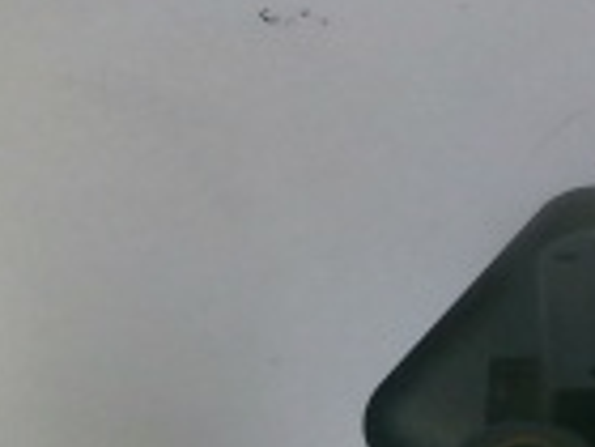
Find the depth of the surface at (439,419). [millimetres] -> 103
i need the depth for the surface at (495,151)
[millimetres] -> 249
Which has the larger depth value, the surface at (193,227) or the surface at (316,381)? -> surface at (193,227)
